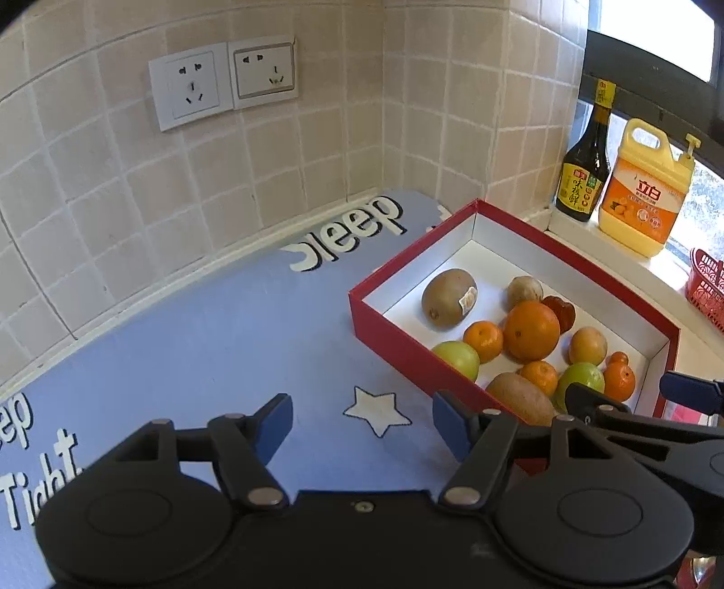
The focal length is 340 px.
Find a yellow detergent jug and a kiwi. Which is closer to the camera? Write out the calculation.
Yellow detergent jug: pixel (634, 224), depth ~ 42.5 cm
Kiwi: pixel (451, 293), depth ~ 31.9 cm
Comparison: 31.9 < 42.5
Closer: kiwi
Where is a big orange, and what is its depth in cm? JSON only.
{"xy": [531, 332], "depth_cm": 28.9}
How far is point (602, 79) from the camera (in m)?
0.349
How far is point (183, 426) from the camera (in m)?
0.273
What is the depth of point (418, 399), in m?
0.302
